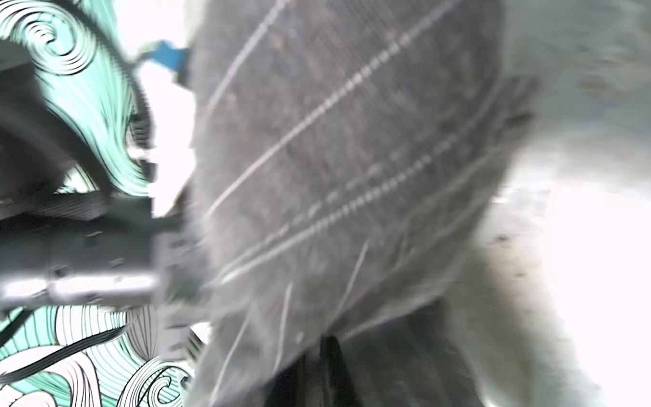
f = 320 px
From the camera's viewpoint, is point (503,302) closer in than point (64,102)? Yes or no? yes
depth from camera for point (88,64) about 52.0 cm
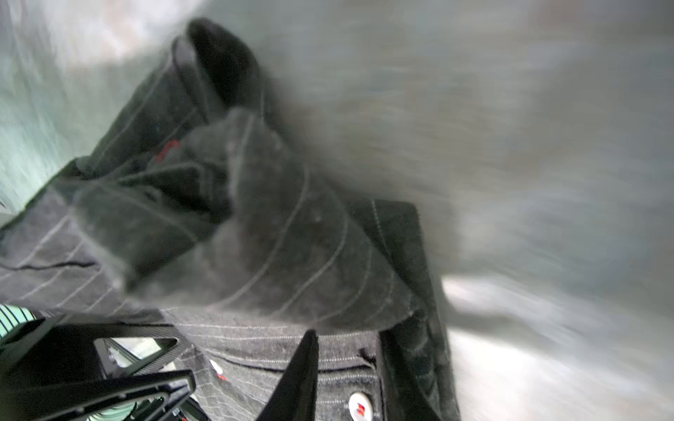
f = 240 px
depth from camera for point (420,295) about 8.3 cm
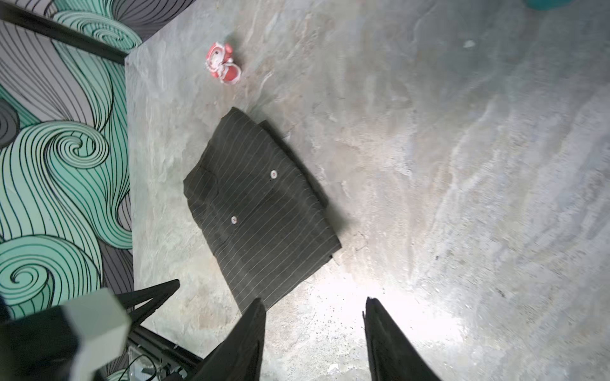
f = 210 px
depth from camera for point (440,91) about 23.6 cm
